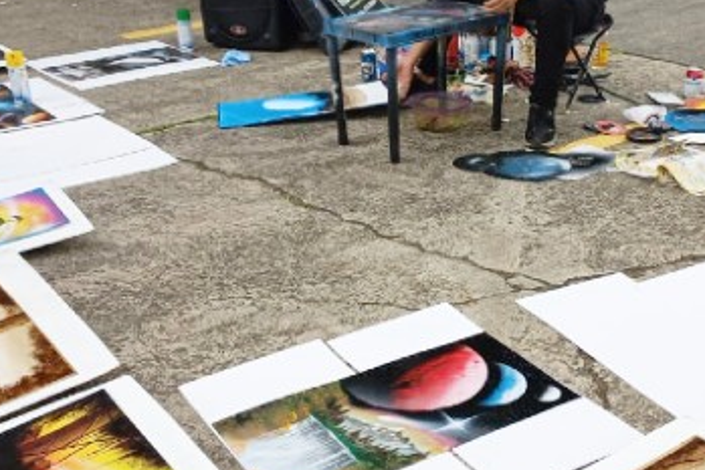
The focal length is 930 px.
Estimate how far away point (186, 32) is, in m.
4.727
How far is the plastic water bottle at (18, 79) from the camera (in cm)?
385.2
